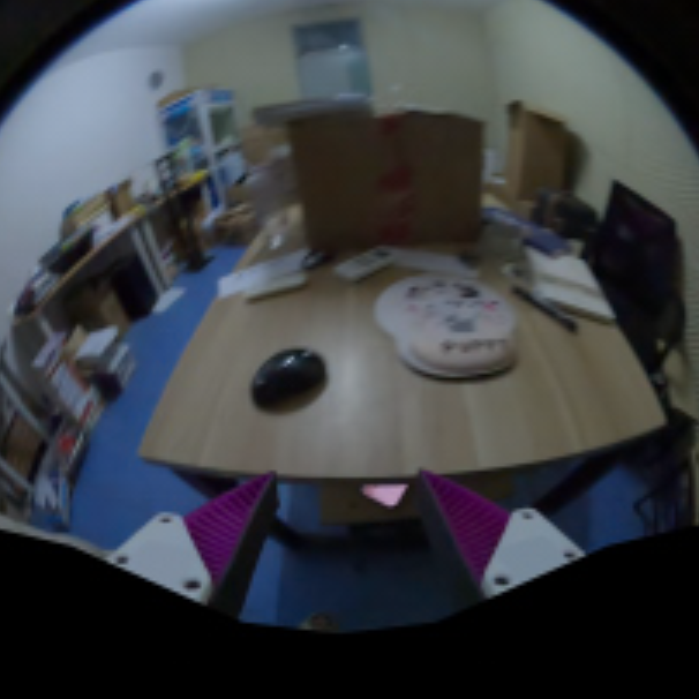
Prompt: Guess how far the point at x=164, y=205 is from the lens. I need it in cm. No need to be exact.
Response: 217 centimeters

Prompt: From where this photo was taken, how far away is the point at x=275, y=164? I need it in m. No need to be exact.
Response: 0.61 meters

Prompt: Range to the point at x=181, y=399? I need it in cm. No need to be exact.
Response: 38 centimeters

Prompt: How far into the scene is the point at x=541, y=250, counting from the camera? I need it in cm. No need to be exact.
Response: 59 centimeters

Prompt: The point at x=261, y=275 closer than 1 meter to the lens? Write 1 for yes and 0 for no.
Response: 1

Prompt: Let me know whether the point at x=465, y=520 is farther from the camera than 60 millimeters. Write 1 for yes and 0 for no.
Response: 1

